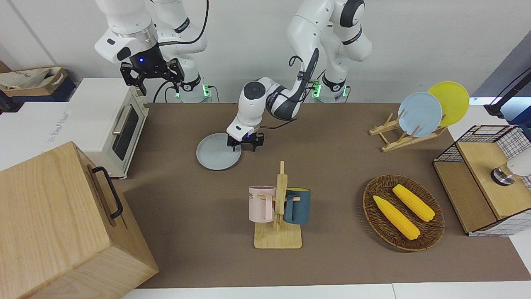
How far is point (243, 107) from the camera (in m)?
0.82
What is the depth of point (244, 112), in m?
0.83
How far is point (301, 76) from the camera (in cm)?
83.2
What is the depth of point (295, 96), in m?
0.84
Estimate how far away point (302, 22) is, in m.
0.80
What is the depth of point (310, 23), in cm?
79.3
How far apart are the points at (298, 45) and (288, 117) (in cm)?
23.2
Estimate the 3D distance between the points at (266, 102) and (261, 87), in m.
0.08
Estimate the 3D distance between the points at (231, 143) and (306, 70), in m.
0.41
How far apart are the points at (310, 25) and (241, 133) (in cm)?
41.0
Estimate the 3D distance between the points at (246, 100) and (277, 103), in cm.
11.3
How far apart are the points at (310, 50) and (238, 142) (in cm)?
42.8
